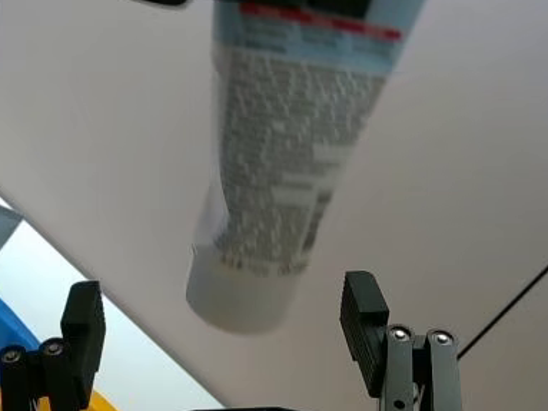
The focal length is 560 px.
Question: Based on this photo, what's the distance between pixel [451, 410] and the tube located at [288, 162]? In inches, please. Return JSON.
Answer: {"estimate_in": 3.2}

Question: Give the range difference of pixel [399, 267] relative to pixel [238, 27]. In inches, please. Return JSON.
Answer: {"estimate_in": 13.9}

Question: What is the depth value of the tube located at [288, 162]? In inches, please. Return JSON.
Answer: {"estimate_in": 6.7}

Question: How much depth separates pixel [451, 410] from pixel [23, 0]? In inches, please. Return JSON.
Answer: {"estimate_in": 17.7}

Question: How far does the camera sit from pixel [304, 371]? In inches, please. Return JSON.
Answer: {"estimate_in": 21.5}

